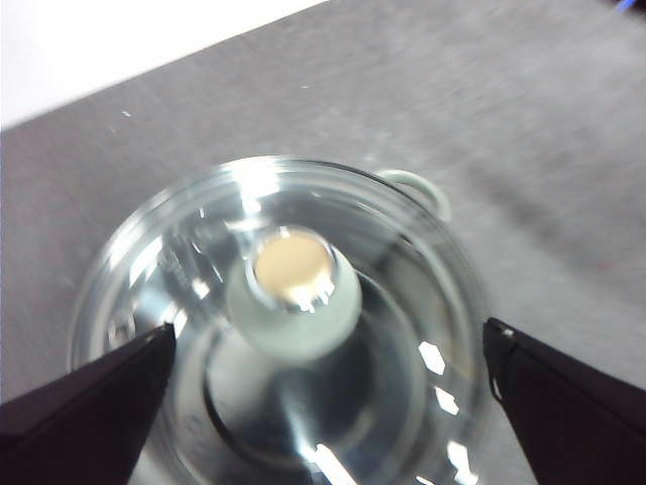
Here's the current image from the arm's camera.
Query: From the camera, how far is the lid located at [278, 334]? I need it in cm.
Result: 23.3
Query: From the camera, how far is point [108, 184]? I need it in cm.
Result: 48.6
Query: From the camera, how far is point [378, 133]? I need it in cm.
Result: 55.0
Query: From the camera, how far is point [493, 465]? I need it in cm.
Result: 36.2
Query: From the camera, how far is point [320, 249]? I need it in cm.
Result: 23.4
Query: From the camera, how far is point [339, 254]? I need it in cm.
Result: 24.9
